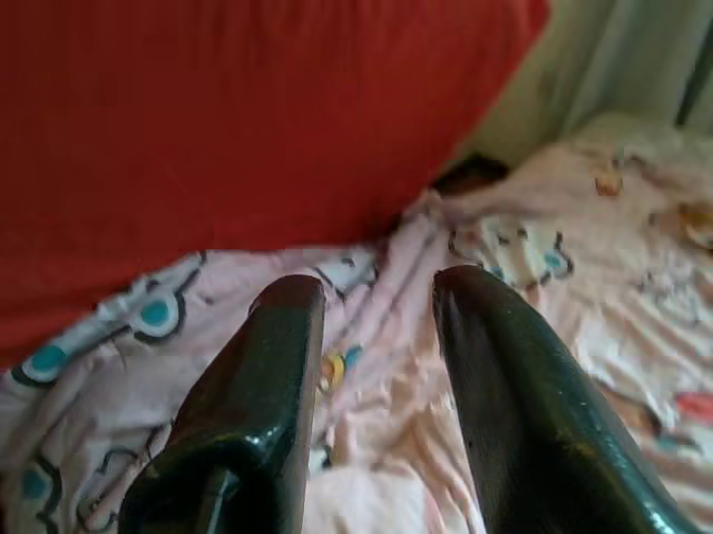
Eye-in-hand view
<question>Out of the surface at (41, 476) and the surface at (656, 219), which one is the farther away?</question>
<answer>surface at (656, 219)</answer>
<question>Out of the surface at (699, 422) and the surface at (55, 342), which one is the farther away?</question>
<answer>surface at (699, 422)</answer>
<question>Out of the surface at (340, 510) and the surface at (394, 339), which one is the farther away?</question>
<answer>surface at (394, 339)</answer>
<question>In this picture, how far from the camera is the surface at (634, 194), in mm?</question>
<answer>864</answer>
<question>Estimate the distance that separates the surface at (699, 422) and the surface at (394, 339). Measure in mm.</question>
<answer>355</answer>
